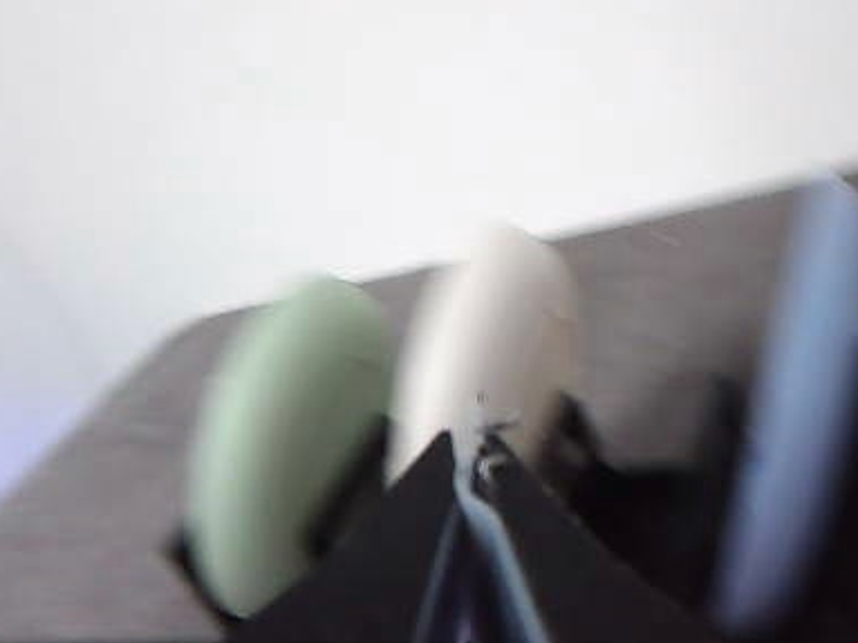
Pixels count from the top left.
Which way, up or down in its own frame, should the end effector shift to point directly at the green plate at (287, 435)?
down
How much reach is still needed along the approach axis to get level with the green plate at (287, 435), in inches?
roughly 14.0 in
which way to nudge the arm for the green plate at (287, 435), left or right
left
